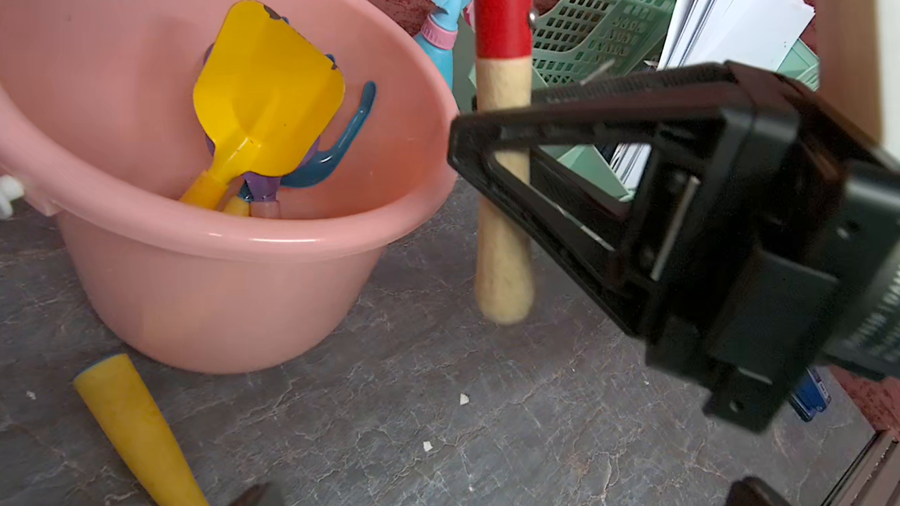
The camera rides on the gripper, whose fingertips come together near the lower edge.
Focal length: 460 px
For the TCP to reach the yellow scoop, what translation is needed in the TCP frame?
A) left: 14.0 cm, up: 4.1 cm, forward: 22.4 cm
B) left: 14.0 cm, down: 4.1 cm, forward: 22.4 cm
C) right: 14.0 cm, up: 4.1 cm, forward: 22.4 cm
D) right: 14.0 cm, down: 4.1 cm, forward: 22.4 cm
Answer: A)
